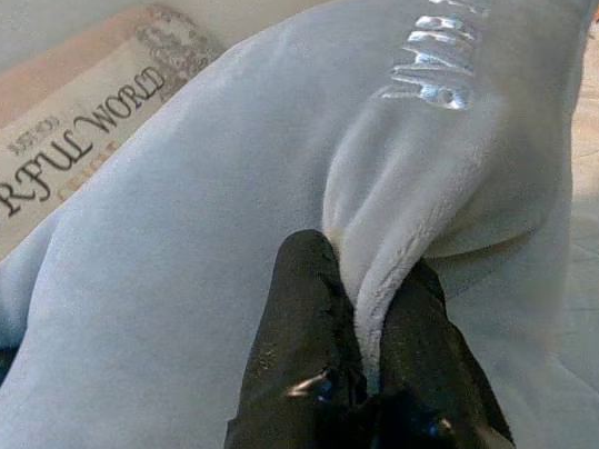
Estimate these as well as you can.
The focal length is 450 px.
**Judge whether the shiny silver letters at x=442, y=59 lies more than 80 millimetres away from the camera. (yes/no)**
yes

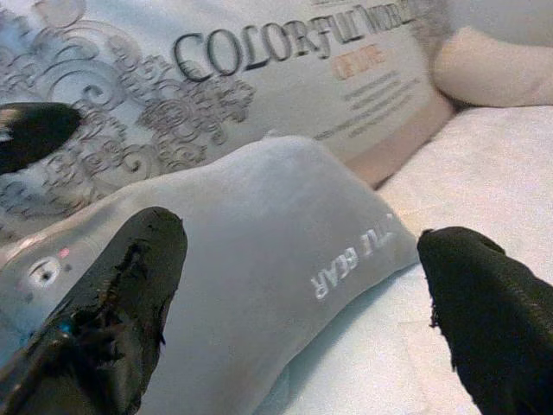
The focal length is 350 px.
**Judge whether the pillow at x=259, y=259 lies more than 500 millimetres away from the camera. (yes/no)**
no

